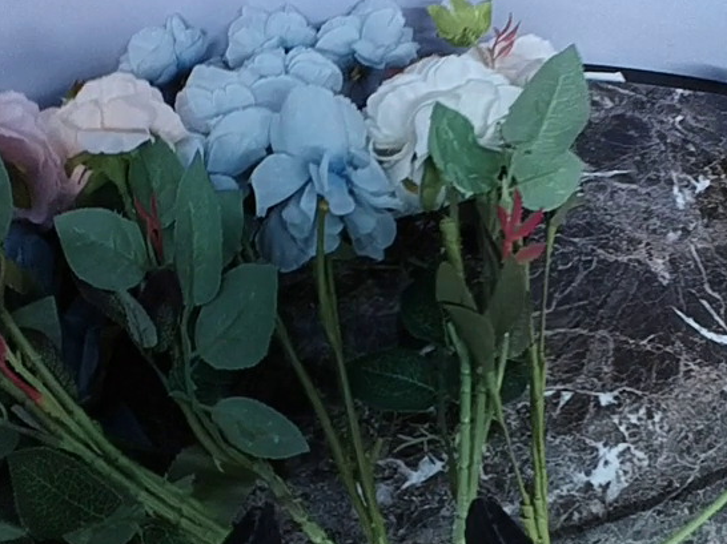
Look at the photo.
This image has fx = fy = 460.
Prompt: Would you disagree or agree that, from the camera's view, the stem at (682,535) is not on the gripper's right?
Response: Disagree.

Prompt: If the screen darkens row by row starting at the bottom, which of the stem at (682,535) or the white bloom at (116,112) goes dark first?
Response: The stem.

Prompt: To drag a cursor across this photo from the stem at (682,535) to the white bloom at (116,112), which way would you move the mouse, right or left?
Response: Left.

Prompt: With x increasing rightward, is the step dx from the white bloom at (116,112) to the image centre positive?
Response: Yes.

